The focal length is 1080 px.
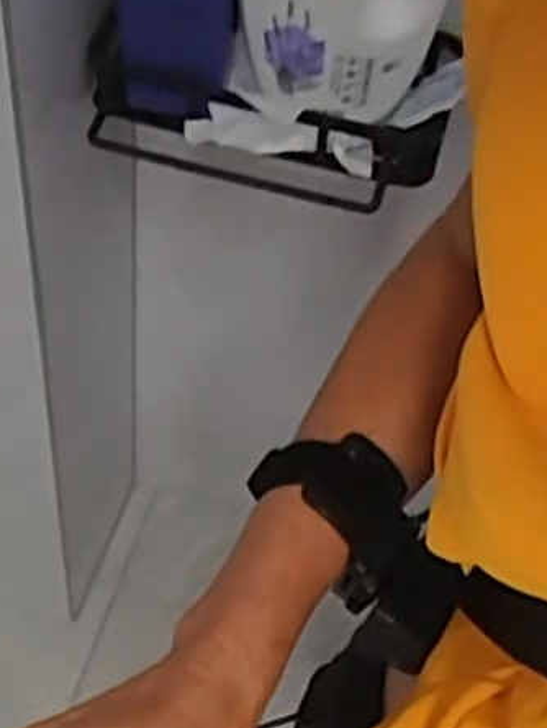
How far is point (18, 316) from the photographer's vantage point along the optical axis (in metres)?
1.16

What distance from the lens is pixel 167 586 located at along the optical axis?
57.21 inches

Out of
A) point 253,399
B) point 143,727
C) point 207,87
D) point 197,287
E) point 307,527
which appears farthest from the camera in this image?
point 253,399

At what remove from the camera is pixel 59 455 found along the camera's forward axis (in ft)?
4.35

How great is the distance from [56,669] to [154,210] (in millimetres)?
657

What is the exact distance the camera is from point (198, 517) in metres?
1.45

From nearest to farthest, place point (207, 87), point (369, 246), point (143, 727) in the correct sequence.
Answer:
1. point (143, 727)
2. point (207, 87)
3. point (369, 246)

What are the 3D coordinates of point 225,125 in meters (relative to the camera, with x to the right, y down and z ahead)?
(-0.039, -0.189, 0.885)

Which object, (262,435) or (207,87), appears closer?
(207,87)

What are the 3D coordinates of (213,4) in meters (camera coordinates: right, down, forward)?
(-0.045, -0.265, 0.829)

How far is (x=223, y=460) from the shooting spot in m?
1.41

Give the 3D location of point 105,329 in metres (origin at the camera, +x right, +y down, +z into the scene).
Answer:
(-0.194, -0.038, 1.244)

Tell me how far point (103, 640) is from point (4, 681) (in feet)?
0.46

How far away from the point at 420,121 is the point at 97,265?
445 mm

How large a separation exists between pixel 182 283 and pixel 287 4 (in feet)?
1.51

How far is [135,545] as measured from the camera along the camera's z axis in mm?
1435

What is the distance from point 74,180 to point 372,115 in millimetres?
317

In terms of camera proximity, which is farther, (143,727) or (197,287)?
(197,287)

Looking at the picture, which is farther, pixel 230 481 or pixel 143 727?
pixel 230 481

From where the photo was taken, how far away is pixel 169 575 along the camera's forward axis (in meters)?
1.45

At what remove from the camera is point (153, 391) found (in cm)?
133.2

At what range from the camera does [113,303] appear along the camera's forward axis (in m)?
1.22

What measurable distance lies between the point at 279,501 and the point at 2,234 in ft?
2.45
